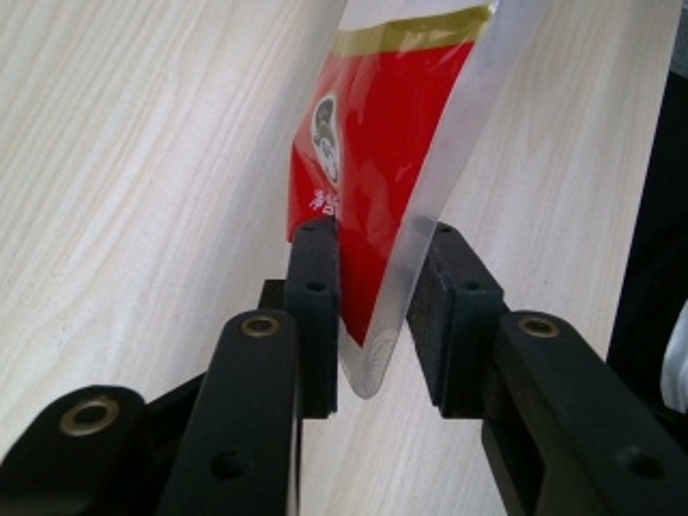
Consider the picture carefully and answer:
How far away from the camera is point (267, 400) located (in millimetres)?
60

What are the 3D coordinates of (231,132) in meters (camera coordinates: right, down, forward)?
(-0.061, -0.068, 0.252)

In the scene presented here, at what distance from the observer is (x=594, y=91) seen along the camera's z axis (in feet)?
0.89

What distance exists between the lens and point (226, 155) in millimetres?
249

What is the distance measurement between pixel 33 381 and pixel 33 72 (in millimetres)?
167

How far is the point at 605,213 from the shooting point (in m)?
0.25

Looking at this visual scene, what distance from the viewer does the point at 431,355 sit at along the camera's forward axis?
83 millimetres

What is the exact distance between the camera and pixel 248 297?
0.754ft

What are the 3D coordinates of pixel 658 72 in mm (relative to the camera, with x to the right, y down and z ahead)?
(188, -111, 278)

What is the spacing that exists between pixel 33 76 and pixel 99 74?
0.117 feet

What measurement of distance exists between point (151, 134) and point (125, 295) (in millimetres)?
88

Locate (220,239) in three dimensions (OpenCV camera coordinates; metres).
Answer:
(-0.063, -0.009, 0.237)

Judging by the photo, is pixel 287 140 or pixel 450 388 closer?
pixel 450 388

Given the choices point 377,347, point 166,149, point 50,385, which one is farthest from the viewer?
point 166,149

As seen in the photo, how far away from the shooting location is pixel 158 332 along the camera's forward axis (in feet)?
0.73

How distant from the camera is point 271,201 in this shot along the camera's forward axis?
24.4 cm

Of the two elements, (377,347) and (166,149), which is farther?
(166,149)

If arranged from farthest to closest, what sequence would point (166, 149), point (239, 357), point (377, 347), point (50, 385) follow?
point (166, 149)
point (50, 385)
point (377, 347)
point (239, 357)

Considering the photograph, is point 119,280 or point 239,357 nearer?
point 239,357

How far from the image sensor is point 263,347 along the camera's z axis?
0.230 feet

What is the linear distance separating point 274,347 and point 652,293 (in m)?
0.33

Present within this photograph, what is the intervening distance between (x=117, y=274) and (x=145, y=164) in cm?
6.0

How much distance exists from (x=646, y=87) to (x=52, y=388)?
358mm
